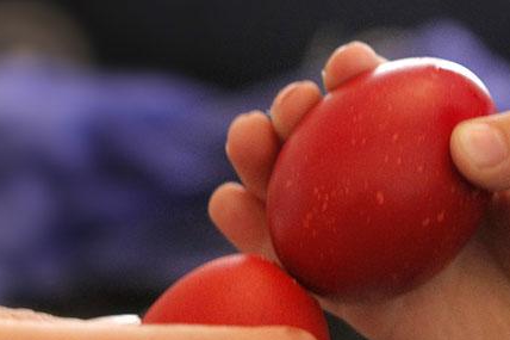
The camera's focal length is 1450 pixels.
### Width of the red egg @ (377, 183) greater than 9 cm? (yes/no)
no

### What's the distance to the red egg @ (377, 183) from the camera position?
29.5 cm

